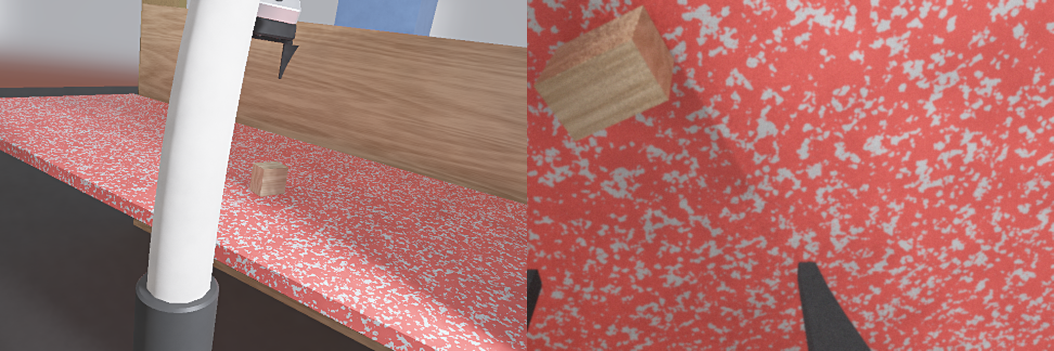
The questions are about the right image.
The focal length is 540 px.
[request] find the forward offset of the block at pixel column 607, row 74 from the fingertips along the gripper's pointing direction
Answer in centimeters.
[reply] About 16.8 cm
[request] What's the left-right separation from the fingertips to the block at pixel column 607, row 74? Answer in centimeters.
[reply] Left 4.7 cm
